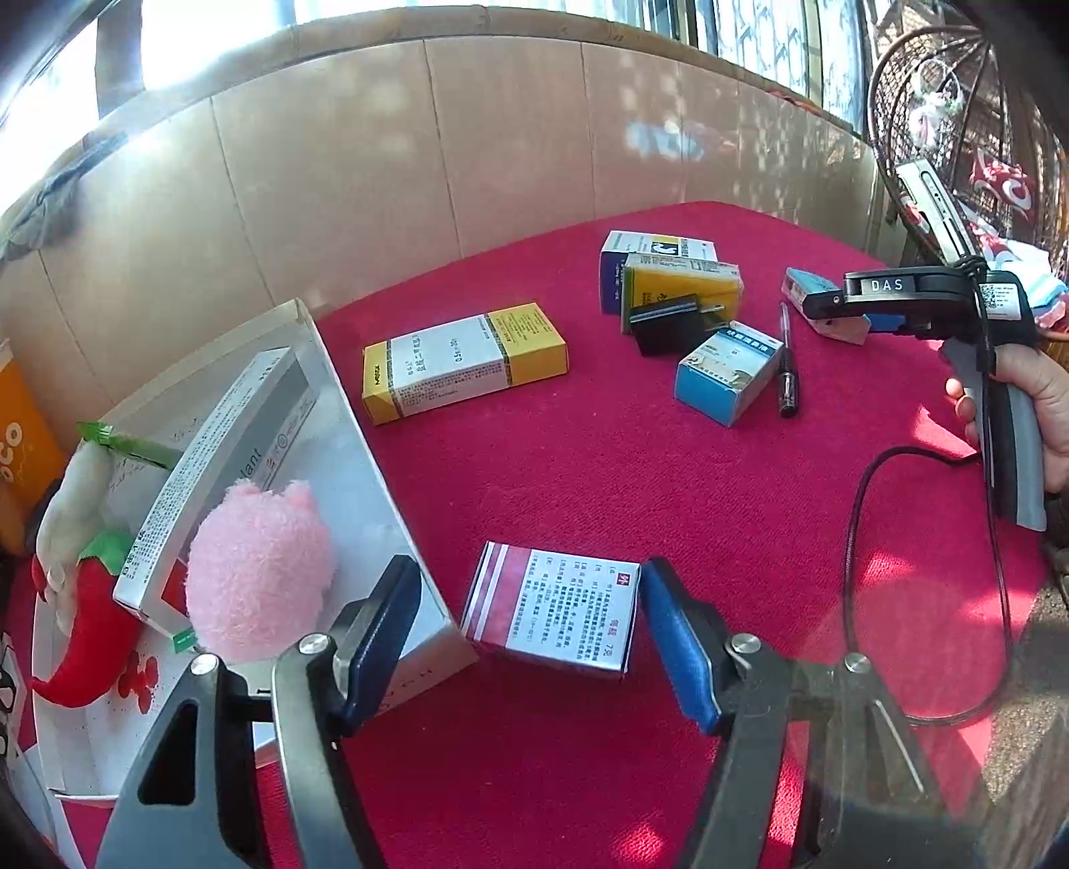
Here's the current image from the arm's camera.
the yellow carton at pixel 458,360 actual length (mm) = 115
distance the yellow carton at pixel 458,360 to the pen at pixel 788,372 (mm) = 195
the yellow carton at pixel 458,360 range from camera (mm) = 219
